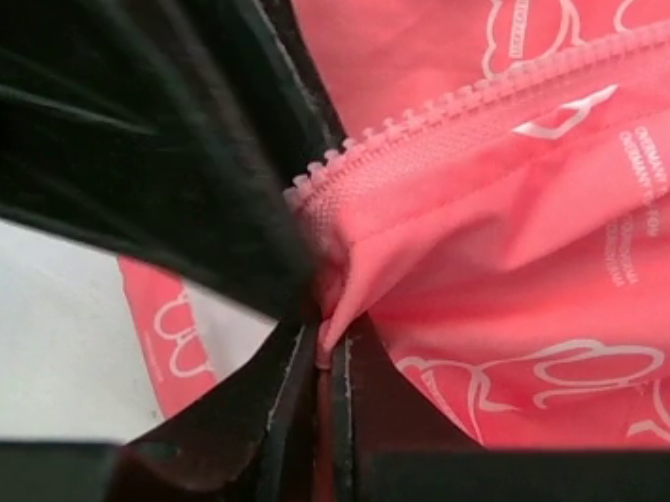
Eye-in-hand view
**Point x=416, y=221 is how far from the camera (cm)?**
Approx. 11.6 cm.

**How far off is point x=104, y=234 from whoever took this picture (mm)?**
Approx. 127 mm.

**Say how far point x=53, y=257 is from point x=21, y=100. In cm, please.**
Approx. 22.2 cm.

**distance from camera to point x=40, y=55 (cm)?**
Approx. 12.8 cm.

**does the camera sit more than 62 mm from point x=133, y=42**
Yes.

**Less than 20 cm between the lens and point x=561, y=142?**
Yes.

